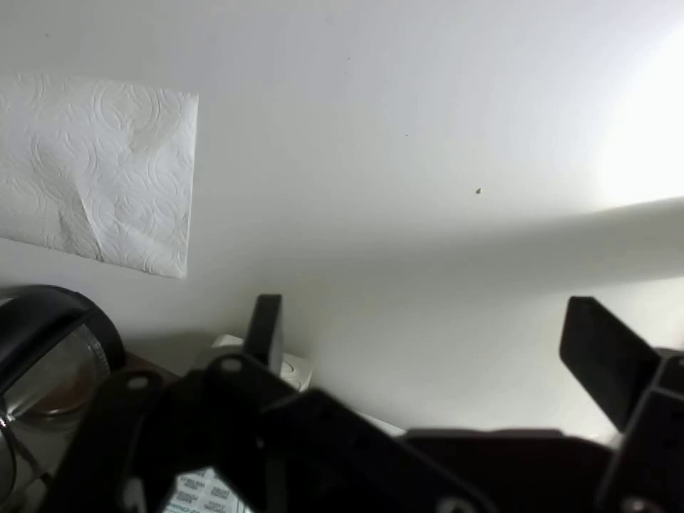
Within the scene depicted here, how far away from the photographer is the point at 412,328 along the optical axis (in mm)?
519

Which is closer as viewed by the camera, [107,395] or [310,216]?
[107,395]

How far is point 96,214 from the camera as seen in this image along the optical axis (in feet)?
1.695

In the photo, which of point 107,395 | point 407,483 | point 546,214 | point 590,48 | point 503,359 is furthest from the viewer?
point 503,359

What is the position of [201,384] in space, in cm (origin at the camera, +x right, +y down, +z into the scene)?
(-3.0, 2.8, 11.2)

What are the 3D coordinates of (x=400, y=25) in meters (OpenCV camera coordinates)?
(0.044, -0.178, 0.404)

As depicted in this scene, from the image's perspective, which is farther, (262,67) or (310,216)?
(310,216)

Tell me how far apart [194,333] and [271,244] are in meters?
0.147

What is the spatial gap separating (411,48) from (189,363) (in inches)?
15.78

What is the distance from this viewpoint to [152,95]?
460mm

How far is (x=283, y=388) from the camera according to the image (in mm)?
105

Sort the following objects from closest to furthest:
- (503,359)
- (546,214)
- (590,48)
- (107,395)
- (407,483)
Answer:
(407,483)
(107,395)
(590,48)
(546,214)
(503,359)

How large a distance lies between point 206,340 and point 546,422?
36.5cm

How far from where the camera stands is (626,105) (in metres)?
0.408

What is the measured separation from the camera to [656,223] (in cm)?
44.4

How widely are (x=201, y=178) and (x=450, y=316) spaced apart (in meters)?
0.271

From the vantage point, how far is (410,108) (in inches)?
16.93

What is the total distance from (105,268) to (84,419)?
494mm

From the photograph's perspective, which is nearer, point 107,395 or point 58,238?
point 107,395

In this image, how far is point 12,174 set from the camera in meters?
0.497

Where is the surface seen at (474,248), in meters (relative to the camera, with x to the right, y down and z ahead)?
(0.118, -0.007, 0.473)

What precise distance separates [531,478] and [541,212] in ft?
1.307

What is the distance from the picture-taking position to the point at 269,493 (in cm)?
9.8
